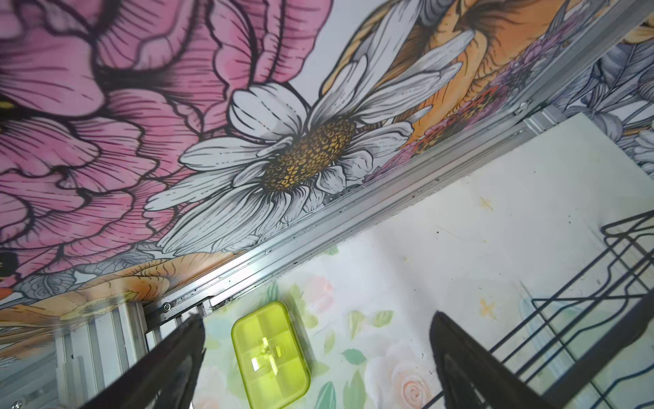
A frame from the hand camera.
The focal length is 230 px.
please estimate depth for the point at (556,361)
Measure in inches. about 10.7 inches
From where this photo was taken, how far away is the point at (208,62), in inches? about 4.2 inches
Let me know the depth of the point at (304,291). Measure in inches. about 11.9 inches
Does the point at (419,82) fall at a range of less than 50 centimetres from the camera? yes
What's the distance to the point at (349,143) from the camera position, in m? about 0.241 metres
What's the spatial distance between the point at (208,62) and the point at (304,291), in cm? about 26.3 centimetres
